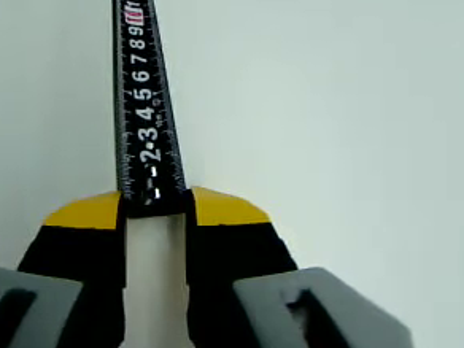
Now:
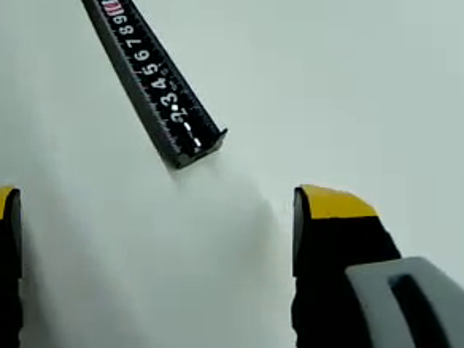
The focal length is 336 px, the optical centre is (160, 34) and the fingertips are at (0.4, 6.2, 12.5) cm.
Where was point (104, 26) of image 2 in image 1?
[117, 33]
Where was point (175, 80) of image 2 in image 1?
[163, 115]
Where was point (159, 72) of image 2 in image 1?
[151, 101]
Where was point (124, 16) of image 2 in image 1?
[141, 29]
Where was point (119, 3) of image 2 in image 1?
[143, 15]
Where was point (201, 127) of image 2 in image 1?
[168, 178]
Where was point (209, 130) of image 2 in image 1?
[174, 185]
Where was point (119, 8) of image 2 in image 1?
[140, 20]
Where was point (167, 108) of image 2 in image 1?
[141, 144]
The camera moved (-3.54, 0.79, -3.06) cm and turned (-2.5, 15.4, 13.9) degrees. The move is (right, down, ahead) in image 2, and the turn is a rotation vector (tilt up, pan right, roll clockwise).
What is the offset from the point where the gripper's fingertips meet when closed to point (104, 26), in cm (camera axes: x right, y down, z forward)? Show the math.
Match in image 1: (117, 33)
Lens distortion: small
Without the rotation = (117, 33) rotated by (2.5, -15.4, -13.9) degrees = (20, 40)
Disparity in x = 20 − 104 = -84 px
Pixels from centre = 20 − 160 = -140 px
Depth = (focal length × move right − pixels from centre × move ahead) ÷ disparity = (336 × (-3.54) − (-140) × (-3.06)) ÷ (-84) = (-1189.44 − 428.4) ÷ (-84) = -1617.84 ÷ (-84) = 19.3 cm
Right of the camera = (x − centre x) × depth ÷ focal length = (104 − 160) × 19.3 ÷ 336 = -3.2 cm
Down from the camera = (y − centre y) × depth ÷ focal length = (26 − 34) × 19.3 ÷ 336 = -0.5 cm
From the fingertips = (right, down, depth) − fingertips = (-3.2, -0.5, 19.3) − (0.4, 6.2, 12.5) = (-3.6, -6.7, 6.8) cm
Would the fingertips close on that exact spot? no
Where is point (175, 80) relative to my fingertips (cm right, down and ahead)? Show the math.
Match in image 1: (163, 115)
Lens distortion: small
Without the rotation = (163, 115) rotated by (2.5, -15.4, -13.9) degrees = (90, 110)
Disparity in x = 90 − 175 = -85 px
Pixels from centre = 90 − 160 = -70 px
Depth = (focal length × move right − pixels from centre × move ahead) ÷ disparity = (336 × (-3.54) − (-70) × (-3.06)) ÷ (-85) = (-1189.44 − 214.2) ÷ (-85) = -1403.64 ÷ (-85) = 16.5 cm
Right of the camera = (x − centre x) × depth ÷ focal length = (175 − 160) × 16.5 ÷ 336 = 0.7 cm
Down from the camera = (y − centre y) × depth ÷ focal length = (80 − 34) × 16.5 ÷ 336 = 2.3 cm
From the fingertips = (right, down, depth) − fingertips = (0.7, 2.3, 16.5) − (0.4, 6.2, 12.5) = (0.3, -3.9, 4.0) cm
Would the fingertips close on that exact spot? no
